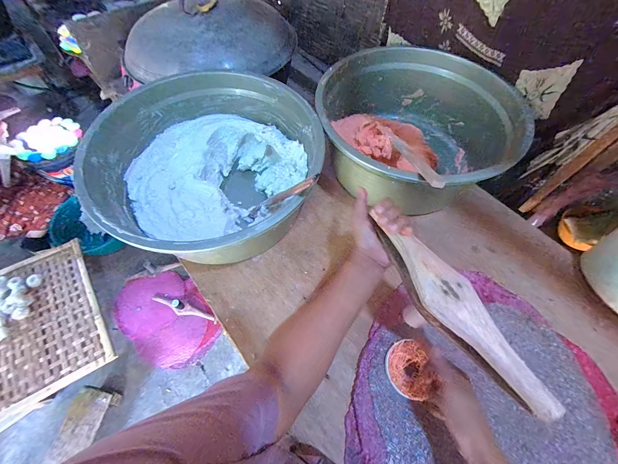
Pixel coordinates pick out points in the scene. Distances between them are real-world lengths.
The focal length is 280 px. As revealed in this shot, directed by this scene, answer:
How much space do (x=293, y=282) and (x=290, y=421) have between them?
0.783 ft

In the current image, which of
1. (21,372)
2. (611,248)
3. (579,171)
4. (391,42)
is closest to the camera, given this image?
(611,248)

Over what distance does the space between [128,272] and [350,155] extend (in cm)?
159.5

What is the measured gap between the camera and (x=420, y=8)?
2.003 ft

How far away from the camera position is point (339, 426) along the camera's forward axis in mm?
431

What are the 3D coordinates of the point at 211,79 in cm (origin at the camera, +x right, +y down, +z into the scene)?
(-21.2, -33.2, 59.6)

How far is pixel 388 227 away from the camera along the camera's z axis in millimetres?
380

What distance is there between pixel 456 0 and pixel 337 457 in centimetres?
87.0

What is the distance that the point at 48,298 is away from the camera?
110.4 centimetres

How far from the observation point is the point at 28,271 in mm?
1146

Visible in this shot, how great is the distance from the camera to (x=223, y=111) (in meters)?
0.66

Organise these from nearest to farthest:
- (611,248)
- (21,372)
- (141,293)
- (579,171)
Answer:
(611,248), (579,171), (21,372), (141,293)

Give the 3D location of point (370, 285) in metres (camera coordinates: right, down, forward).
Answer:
(0.092, 0.080, 0.413)

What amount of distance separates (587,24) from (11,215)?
2163 millimetres

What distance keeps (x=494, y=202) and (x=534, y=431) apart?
43.5 centimetres

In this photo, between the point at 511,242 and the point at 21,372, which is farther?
the point at 21,372

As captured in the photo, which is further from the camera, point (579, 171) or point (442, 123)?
point (442, 123)

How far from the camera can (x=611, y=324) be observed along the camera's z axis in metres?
0.51

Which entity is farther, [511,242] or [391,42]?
[391,42]

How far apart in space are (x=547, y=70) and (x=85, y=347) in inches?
60.75

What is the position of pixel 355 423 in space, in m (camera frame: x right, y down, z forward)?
(0.072, 0.293, 0.426)

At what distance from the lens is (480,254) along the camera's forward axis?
57.0 cm

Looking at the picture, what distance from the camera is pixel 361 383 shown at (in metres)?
0.45
